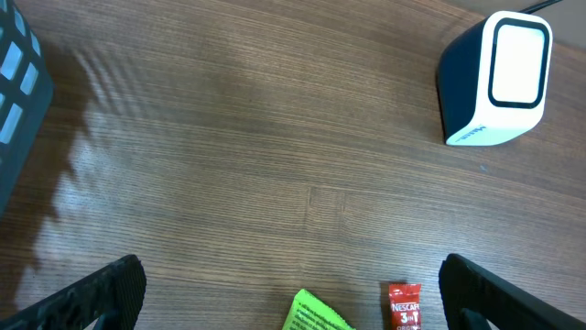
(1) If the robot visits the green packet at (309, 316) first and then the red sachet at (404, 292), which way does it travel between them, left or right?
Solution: right
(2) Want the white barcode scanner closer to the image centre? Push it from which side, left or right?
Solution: right
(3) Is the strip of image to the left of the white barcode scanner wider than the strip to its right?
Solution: yes
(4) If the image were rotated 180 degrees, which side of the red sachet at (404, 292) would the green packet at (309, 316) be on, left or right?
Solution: right
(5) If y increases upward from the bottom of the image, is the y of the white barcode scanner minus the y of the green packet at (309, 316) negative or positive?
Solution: positive
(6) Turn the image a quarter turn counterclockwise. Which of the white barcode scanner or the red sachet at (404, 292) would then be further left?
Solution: the white barcode scanner
